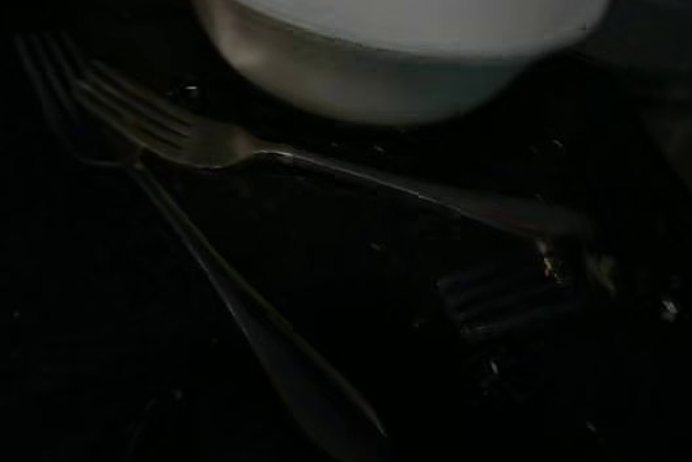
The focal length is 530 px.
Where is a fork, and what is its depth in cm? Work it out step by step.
Pixel: (190, 139)
Endpoints: (77, 94), (538, 237)
Size in pixels = √((538 - 77)² + (237 - 94)²) = 483 px
Real size ≈ 16.4 cm
Depth = focal length · real size / size in pixels = 530 · 16.4 / 483 = 18.0 cm
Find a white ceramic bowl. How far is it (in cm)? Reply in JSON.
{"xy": [352, 54], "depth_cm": 14.4}
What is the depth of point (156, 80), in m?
0.19
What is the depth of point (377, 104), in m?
0.17
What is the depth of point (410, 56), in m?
0.14
